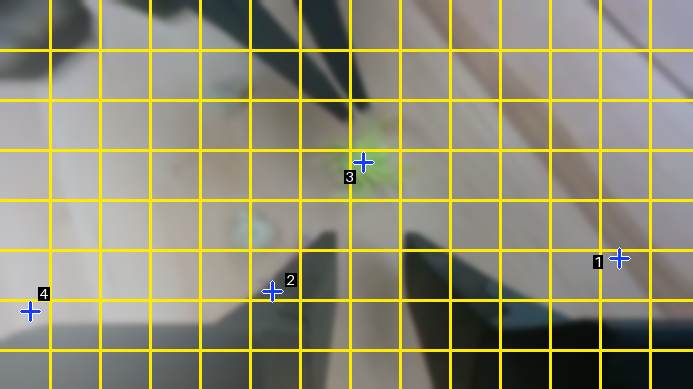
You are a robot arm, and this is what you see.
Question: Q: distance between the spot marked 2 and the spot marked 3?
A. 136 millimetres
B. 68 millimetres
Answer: B

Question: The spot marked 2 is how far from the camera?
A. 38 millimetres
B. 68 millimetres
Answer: B

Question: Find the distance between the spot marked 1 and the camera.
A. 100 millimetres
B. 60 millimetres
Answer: A

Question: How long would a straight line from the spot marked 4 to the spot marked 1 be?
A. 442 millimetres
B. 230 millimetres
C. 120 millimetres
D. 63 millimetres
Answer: B

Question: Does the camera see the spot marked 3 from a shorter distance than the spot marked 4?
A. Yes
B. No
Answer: A

